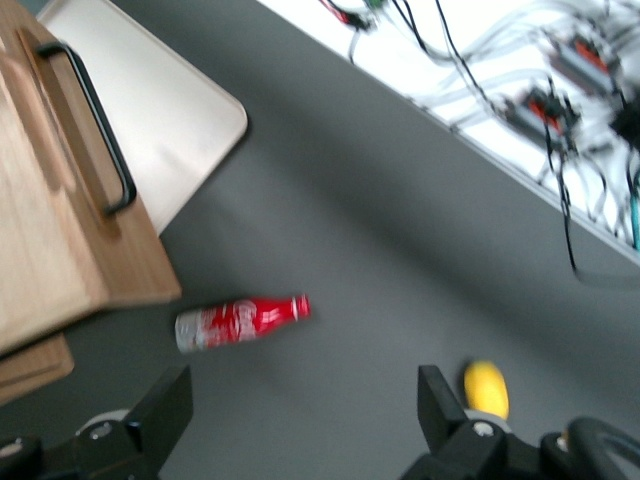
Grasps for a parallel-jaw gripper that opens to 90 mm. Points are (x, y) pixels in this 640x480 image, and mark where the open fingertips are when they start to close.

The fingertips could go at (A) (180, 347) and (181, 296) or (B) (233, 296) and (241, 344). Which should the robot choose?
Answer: B

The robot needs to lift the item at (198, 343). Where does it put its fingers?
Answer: [[241, 295], [250, 341]]

